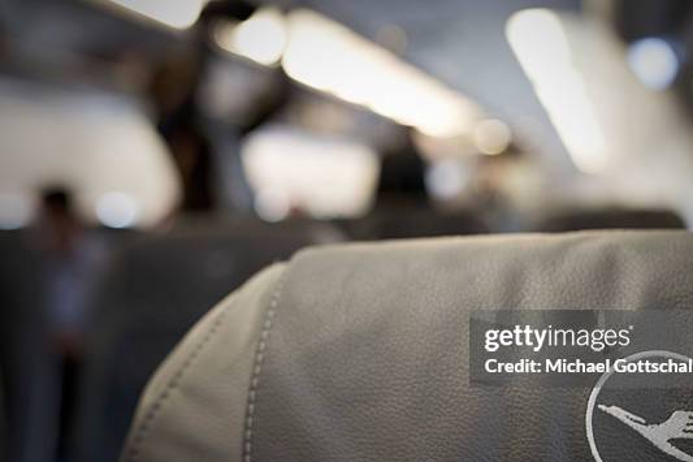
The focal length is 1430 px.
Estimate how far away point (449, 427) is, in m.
2.149
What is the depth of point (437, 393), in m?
2.165
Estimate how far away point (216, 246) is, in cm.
343.7
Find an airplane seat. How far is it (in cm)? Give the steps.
Pixel: (610, 220)
Opposite edges: (535, 227), (680, 217)
Apparent span = √((680 - 535)² + (227 - 217)²) = 145 px
True span ≈ 42.0 cm
Distance from the camera = focal length × true span / apparent span = 1430 × 42.0 / 145 = 414.2 cm
